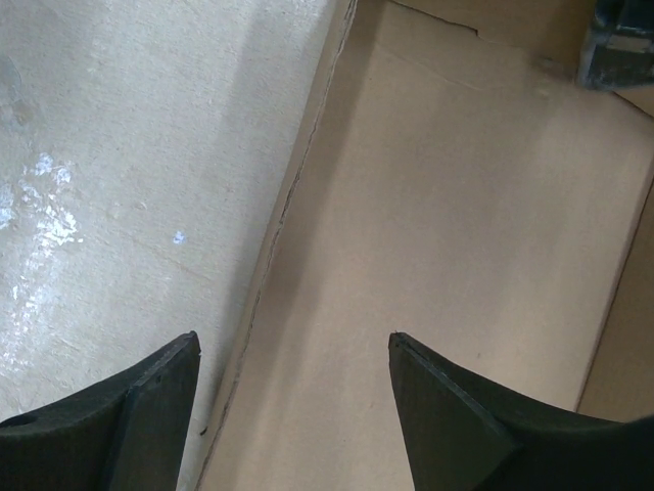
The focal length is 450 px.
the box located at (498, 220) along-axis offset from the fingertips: 7.1 centimetres.
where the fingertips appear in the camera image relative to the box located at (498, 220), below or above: Below.
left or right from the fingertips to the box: Right.
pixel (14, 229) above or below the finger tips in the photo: Above.
